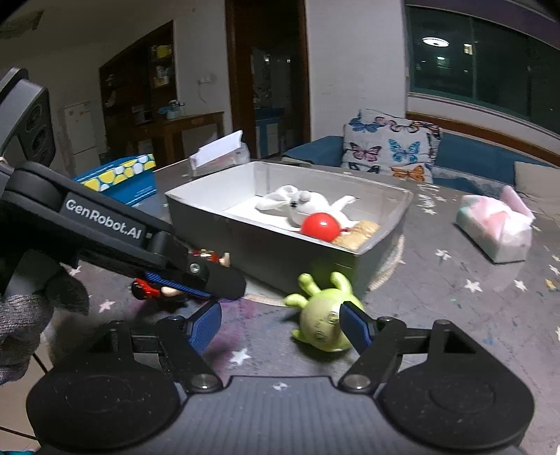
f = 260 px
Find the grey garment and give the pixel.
I don't see any grey garment in this image.
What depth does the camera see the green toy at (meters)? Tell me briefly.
Looking through the camera, the green toy is about 0.17 m away.
